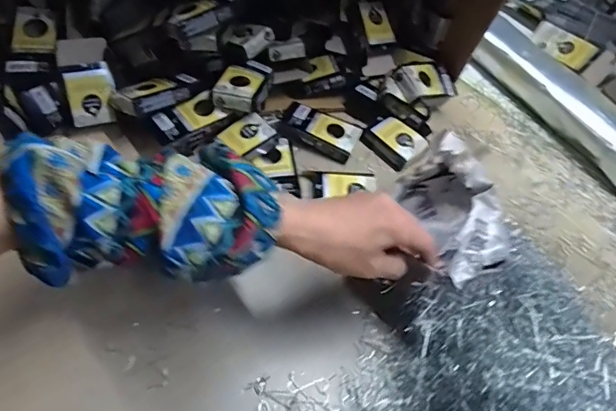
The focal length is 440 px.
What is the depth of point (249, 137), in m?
0.511
